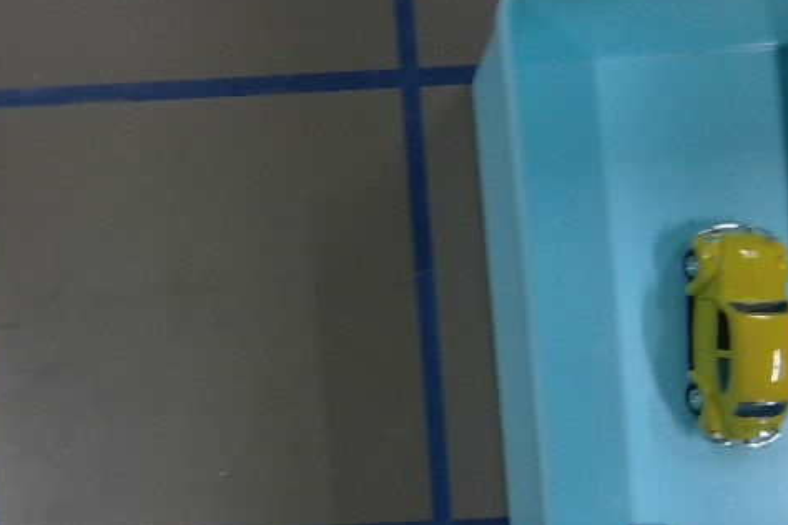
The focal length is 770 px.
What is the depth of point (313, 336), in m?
0.41
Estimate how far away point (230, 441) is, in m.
0.41
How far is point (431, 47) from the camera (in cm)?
40.5
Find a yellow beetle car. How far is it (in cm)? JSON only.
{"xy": [745, 328], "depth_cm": 36.6}
